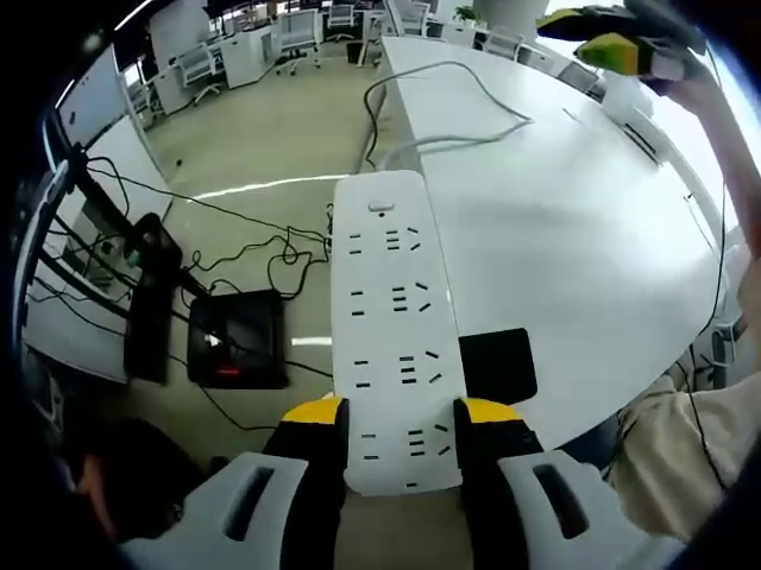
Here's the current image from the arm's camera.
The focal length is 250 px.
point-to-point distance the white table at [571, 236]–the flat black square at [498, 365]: 0.17 m
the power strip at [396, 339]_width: 0.07 m
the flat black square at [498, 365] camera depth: 0.15 m
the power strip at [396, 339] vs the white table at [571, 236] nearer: the power strip
